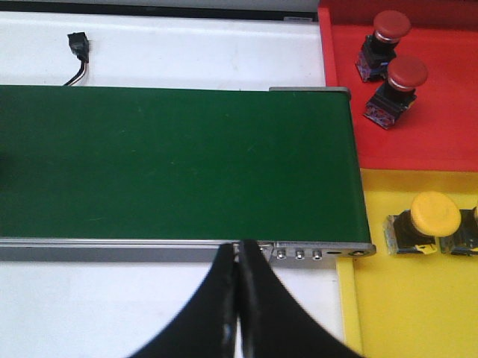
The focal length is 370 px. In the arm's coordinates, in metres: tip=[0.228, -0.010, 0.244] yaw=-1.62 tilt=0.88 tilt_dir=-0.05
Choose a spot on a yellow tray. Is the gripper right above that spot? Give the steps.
Yellow tray: pixel (408, 305)
Where the gripper would land: (246, 340)
Gap right in the image: about 0.144 m
Gap up in the image: about 0.027 m
Image right, in the arm's axes = (cos(yaw), sin(yaw)) = (cos(-1.62), sin(-1.62)) = (-0.049, -0.999)
Image up, in the arm's axes = (-sin(yaw), cos(yaw)) = (0.999, -0.049)
Move = gap right * image right + gap up * image up = 0.144 * (-0.049, -0.999) + 0.027 * (0.999, -0.049) = (0.020, -0.145) m
Target = tip + move = (0.228, -0.010) + (0.020, -0.145) = (0.248, -0.155) m
Length of the move = sqrt(0.020^2 + (-0.145)^2) = 0.146 m
Lined up (within 0.02 m)? 0.146 >= 0.02, so no
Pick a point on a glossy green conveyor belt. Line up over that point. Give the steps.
Glossy green conveyor belt: pixel (101, 162)
Where the gripper would land: (246, 340)
Gap right in the image: about -0.121 m
Gap up in the image: about 0.133 m
Image right, in the arm's axes = (cos(yaw), sin(yaw)) = (cos(-1.62), sin(-1.62)) = (-0.049, -0.999)
Image up, in the arm's axes = (-sin(yaw), cos(yaw)) = (0.999, -0.049)
Move = gap right * image right + gap up * image up = -0.121 * (-0.049, -0.999) + 0.133 * (0.999, -0.049) = (0.139, 0.114) m
Target = tip + move = (0.228, -0.010) + (0.139, 0.114) = (0.367, 0.104) m
Length of the move = sqrt(0.139^2 + 0.114^2) = 0.180 m
Already lined up (within 0.02 m)? 0.180 >= 0.02, so no
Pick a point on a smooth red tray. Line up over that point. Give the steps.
Smooth red tray: pixel (434, 137)
Where the gripper would land: (246, 340)
Gap right in the image: about 0.211 m
Gap up in the image: about 0.202 m
Image right, in the arm's axes = (cos(yaw), sin(yaw)) = (cos(-1.62), sin(-1.62)) = (-0.049, -0.999)
Image up, in the arm's axes = (-sin(yaw), cos(yaw)) = (0.999, -0.049)
Move = gap right * image right + gap up * image up = 0.211 * (-0.049, -0.999) + 0.202 * (0.999, -0.049) = (0.191, -0.221) m
Target = tip + move = (0.228, -0.010) + (0.191, -0.221) = (0.419, -0.231) m
Length of the move = sqrt(0.191^2 + (-0.221)^2) = 0.292 m
Already lined up (within 0.02 m)? 0.292 >= 0.02, so no
